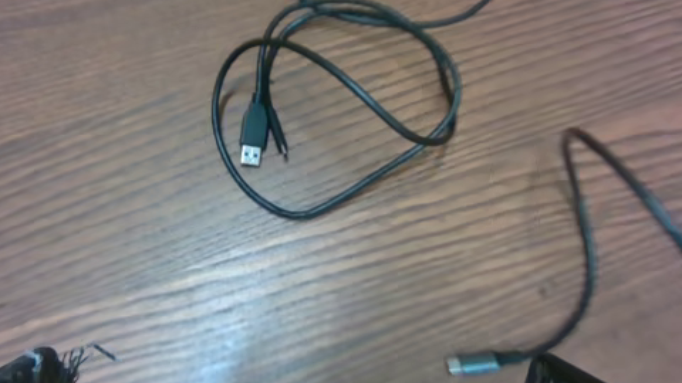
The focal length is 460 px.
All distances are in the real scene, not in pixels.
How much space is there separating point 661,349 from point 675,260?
0.060m

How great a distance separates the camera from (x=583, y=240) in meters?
0.312

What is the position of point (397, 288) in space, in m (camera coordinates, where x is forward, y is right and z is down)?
(0.286, 0.034, 0.060)

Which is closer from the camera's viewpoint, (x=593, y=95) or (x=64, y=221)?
(x=64, y=221)

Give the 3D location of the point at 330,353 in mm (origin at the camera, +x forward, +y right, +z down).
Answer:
(268, -7, 96)

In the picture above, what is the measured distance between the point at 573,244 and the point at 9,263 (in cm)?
35.5

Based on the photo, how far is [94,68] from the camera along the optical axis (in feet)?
1.014

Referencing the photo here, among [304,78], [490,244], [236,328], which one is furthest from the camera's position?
[304,78]

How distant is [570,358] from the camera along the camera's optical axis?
286 mm

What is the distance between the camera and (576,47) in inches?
14.29

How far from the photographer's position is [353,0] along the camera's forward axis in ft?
1.094

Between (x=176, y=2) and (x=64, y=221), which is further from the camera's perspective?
(x=176, y=2)

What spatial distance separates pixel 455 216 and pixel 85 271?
9.21 inches

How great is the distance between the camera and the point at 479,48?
13.84 inches

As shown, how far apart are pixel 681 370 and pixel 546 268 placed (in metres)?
0.097

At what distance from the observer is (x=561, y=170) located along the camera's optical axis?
32.7cm

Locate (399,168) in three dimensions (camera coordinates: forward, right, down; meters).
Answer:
(0.313, 0.038, -0.015)

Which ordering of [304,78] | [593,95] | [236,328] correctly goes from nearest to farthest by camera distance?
[236,328]
[304,78]
[593,95]

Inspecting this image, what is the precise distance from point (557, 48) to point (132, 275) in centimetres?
34.0

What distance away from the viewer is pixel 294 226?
29.0 cm

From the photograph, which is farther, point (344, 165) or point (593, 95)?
point (593, 95)

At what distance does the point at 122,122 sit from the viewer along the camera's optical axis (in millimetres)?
299

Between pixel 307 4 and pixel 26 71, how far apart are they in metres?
0.203
